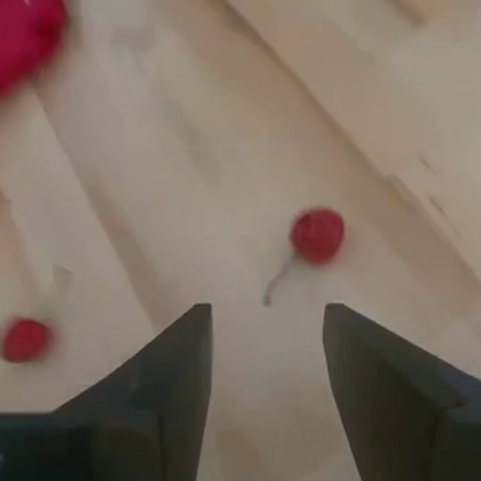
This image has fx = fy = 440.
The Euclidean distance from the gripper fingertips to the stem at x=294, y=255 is 11.0cm.
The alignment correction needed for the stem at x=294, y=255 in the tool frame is 2.0cm right and 2.7cm down.
